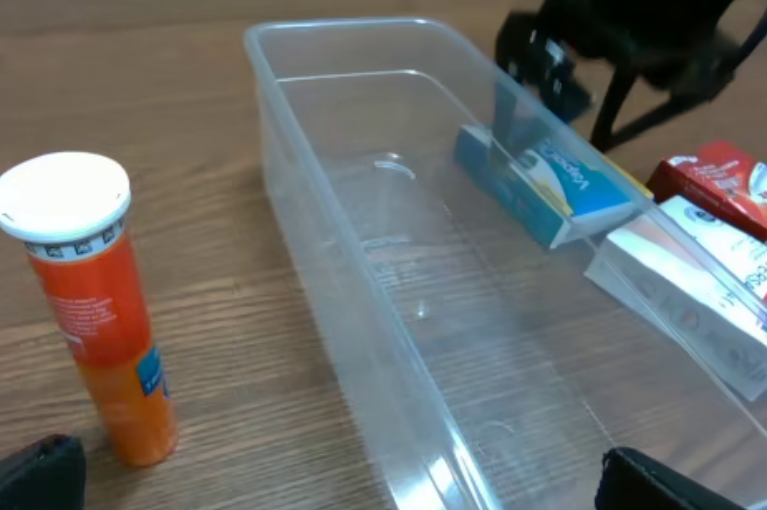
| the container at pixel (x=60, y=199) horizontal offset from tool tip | left: 2.8 inches |
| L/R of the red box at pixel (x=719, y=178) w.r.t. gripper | right |
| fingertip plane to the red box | 11.5 inches |
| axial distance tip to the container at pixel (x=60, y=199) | 2.4 inches |
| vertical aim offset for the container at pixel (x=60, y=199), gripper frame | up: 1.2 inches |
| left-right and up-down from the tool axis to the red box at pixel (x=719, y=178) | right: 10.3 inches; down: 1.1 inches |
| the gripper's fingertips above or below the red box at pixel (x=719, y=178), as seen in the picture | below |
